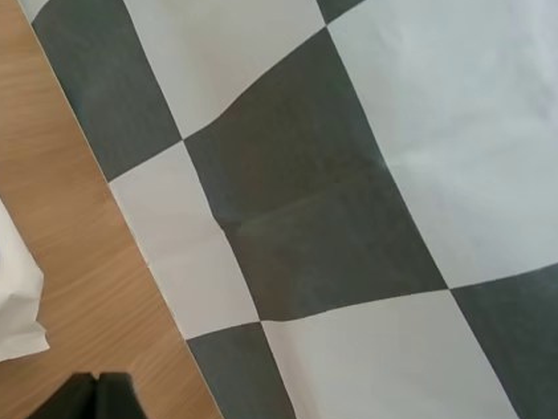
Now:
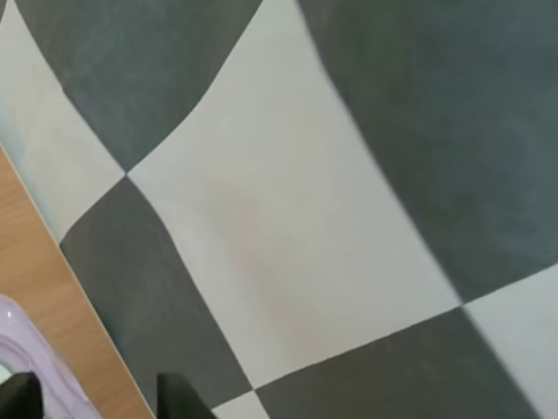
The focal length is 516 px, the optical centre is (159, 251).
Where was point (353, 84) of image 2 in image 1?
out of view
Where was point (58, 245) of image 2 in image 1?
[31, 22]
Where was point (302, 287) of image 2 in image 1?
[228, 43]
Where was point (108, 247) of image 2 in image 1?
[76, 26]
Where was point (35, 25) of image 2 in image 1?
out of view
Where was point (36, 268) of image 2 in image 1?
[13, 38]
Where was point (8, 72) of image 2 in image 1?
out of view
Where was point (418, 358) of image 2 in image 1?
[295, 78]
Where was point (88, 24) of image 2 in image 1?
out of view
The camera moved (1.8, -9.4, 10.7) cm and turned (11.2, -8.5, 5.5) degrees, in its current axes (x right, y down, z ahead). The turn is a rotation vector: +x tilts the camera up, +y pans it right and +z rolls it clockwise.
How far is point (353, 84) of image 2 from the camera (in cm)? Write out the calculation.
Match in image 1: out of view, so can't triangulate
Estimated depth ≈ 19.2 cm
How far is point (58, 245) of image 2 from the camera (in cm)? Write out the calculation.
Match in image 1: (31, 22)
Lens distortion: small
With the camera's turn undone = (31, 22) rotated by (-11.2, 8.5, -5.5) degrees = (100, 147)
Shift in y = 147 − 245 = -98 px
Pixels from centre = 147 − 251 = -104 px
Depth = (focal length × move down − pixels from centre × move ahead) / shift = (516 × (-9.4) − (-104) × 10.7) / (-98) = (-4850.4 − (-1112.8)) / (-98) = -3737.6 / (-98) = 38.1 cm
